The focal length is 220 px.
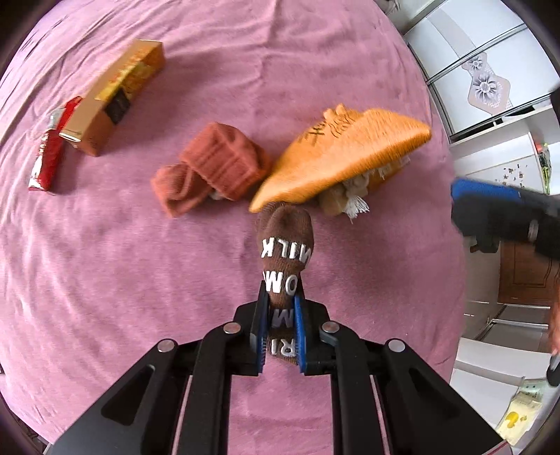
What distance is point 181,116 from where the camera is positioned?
156 millimetres

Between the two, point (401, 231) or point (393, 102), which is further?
point (393, 102)

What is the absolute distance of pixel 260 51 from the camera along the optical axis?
0.182 meters

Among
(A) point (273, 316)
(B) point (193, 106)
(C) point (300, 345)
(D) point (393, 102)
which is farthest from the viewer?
(D) point (393, 102)

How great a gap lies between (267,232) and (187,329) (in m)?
0.102

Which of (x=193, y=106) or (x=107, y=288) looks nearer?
(x=107, y=288)

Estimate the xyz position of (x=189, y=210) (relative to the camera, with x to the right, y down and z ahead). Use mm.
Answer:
(-69, -18, 152)

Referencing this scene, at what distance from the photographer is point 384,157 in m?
0.089

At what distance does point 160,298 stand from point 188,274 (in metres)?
0.030

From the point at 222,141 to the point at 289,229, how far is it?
77 millimetres

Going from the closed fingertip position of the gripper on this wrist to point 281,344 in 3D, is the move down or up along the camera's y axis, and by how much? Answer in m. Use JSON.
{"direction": "down", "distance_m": 0.022}

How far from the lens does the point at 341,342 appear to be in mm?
70

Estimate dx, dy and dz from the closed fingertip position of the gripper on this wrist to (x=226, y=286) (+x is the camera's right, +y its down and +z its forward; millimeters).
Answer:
(-41, 5, 24)

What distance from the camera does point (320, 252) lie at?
18.1 cm

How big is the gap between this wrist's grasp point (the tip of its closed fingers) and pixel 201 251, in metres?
0.066

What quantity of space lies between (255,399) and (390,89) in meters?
0.423

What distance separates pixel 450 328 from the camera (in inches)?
9.59

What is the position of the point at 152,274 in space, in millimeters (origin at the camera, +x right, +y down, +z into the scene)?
(-96, 31, 139)

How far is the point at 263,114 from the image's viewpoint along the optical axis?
0.176 m

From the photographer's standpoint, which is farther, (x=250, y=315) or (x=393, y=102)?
(x=393, y=102)

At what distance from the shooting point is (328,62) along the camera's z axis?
0.684 ft

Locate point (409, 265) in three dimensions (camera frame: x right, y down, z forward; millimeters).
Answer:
(146, 36, 213)

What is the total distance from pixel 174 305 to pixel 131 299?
38 millimetres

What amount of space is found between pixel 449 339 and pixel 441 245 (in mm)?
164

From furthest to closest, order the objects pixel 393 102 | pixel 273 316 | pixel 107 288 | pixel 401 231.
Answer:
pixel 393 102 > pixel 401 231 > pixel 107 288 > pixel 273 316

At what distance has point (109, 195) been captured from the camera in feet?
0.438

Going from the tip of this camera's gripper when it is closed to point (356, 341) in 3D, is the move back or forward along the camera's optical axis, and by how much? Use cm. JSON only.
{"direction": "back", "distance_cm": 6.1}
